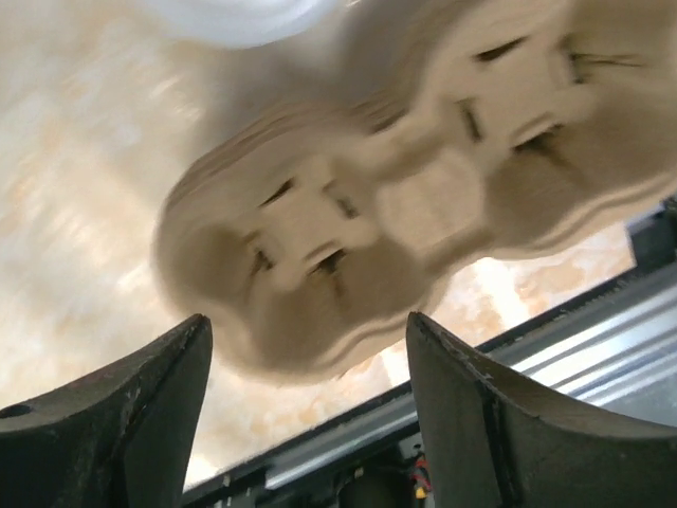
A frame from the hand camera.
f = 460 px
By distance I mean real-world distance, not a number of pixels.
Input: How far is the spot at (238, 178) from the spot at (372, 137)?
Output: 5 centimetres
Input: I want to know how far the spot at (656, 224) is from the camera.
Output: 31 centimetres
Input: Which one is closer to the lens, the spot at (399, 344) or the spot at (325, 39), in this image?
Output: The spot at (325, 39)
